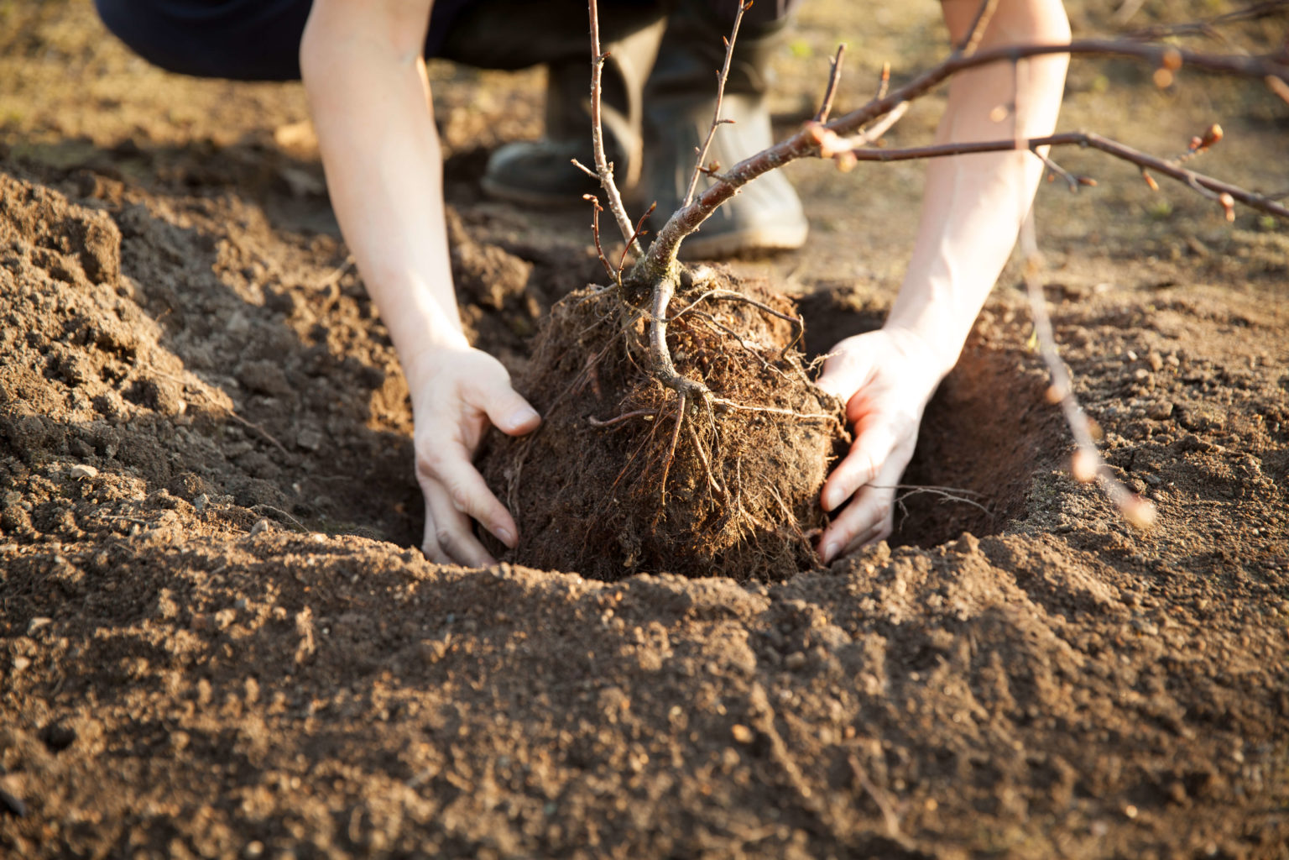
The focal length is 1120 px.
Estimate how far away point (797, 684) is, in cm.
62.1
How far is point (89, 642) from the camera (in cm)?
65.2
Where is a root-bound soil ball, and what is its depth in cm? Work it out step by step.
Position in the image: (668, 449)
Endpoints: (485, 474), (841, 405)
Size in pixels = sqrt((841 - 485)^2 + (474 - 405)^2) = 363 px
Actual size: about 25.0 cm
Depth = focal length * actual size / size in pixels = 1120 * 25.0 / 363 = 77.1 cm
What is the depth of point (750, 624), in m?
0.657
